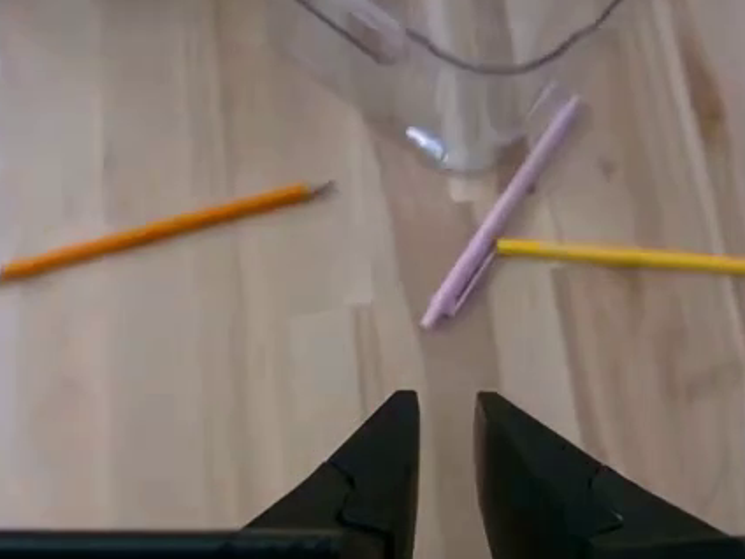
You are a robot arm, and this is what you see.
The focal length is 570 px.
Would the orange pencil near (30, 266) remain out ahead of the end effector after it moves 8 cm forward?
Yes
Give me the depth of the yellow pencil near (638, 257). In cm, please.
About 28.1 cm
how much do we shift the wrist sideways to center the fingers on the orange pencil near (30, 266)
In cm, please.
19.9 cm left
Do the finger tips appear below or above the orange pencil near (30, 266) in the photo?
Below
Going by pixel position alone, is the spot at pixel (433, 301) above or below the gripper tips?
Above
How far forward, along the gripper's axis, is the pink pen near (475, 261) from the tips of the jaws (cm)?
About 18.1 cm
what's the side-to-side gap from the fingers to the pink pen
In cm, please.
2.5 cm right
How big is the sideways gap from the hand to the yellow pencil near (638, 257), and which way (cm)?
10.6 cm right
